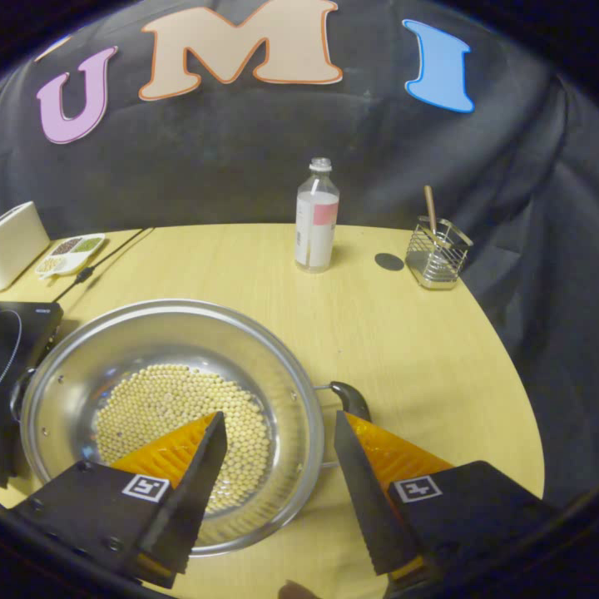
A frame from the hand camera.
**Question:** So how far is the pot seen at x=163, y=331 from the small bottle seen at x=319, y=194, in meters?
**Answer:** approximately 0.266 m

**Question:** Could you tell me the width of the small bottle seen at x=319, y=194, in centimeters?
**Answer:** approximately 5.5 cm

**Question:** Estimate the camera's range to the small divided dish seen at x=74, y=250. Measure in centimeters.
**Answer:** approximately 45.7 cm

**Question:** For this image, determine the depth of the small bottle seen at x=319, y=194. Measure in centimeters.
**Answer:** approximately 31.8 cm

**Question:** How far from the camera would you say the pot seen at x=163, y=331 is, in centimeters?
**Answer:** approximately 25.1 cm

